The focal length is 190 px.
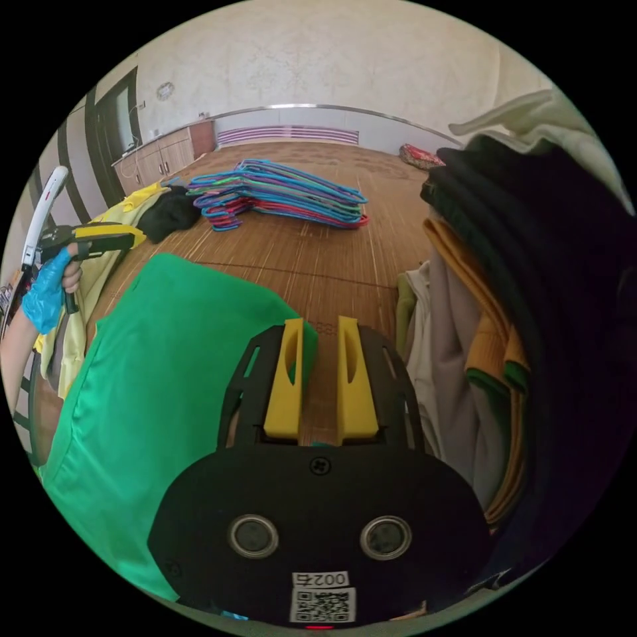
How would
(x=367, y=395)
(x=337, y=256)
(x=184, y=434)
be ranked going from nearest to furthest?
1. (x=367, y=395)
2. (x=184, y=434)
3. (x=337, y=256)

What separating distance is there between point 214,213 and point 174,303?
216mm

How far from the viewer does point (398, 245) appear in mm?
387

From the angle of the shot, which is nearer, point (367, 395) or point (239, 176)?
point (367, 395)

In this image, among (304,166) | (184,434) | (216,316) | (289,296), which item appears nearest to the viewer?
(184,434)

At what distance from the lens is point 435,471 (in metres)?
0.04

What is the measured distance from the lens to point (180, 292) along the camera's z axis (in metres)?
0.24

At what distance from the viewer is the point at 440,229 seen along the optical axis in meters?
0.14

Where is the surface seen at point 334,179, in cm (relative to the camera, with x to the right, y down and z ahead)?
(4.9, -55.7, 60.4)

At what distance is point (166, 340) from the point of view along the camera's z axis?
7.79 inches

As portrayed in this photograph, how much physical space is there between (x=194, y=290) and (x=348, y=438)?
288mm

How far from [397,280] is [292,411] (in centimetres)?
29.6

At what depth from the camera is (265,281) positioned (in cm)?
29.1

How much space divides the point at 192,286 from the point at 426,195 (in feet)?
1.15

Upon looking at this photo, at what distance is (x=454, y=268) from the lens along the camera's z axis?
12.6 cm

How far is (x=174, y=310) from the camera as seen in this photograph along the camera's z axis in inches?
8.77

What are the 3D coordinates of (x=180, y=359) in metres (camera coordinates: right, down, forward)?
(-0.173, 0.045, 0.188)

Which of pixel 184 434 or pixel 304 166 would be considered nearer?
pixel 184 434

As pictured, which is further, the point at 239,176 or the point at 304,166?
the point at 304,166

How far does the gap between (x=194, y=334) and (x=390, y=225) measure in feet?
1.61

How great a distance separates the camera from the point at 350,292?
0.30 metres

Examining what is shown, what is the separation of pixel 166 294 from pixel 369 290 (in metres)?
0.34

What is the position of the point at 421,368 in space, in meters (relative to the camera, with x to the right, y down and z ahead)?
(0.106, 0.048, 0.178)
